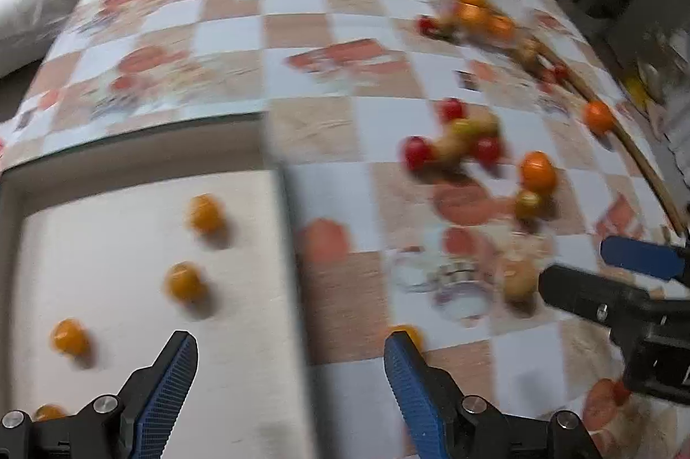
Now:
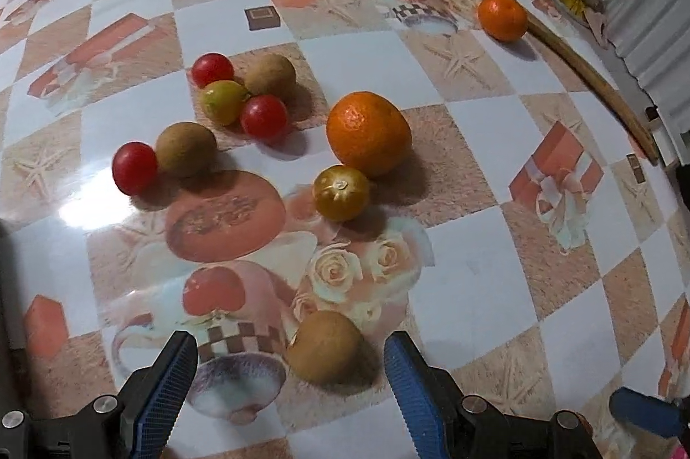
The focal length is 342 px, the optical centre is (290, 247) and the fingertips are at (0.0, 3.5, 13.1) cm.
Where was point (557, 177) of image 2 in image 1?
[618, 227]
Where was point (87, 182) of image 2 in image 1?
[365, 150]
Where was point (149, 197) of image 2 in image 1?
[417, 175]
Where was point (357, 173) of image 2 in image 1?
[537, 195]
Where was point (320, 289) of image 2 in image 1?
[512, 255]
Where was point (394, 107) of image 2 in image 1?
[550, 164]
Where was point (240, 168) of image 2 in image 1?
[470, 175]
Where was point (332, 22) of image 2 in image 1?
[507, 98]
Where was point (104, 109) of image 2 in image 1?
[371, 104]
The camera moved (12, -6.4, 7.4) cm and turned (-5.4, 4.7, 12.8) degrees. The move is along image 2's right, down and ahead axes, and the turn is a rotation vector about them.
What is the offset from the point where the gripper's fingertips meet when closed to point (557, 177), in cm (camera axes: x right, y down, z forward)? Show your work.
In image 1: (618, 227)
Lens distortion: too large to triangulate
Depth ~ 15.7 cm
Right of the camera ~ 16.1 cm
Down from the camera ~ -4.2 cm
From the fingertips = (right, down, depth) - fingertips = (16.1, -4.2, 15.7) - (0.0, 3.5, 13.1) = (16.1, -7.7, 2.6) cm
Between the fingers? no
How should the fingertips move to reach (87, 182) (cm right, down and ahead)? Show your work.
In image 1: (365, 150)
Lens distortion: too large to triangulate
Depth ~ 15.0 cm
Right of the camera ~ -10.3 cm
Down from the camera ~ -3.3 cm
From the fingertips = (right, down, depth) - fingertips = (-10.3, -3.3, 15.0) - (0.0, 3.5, 13.1) = (-10.3, -6.8, 1.9) cm
Between the fingers? no
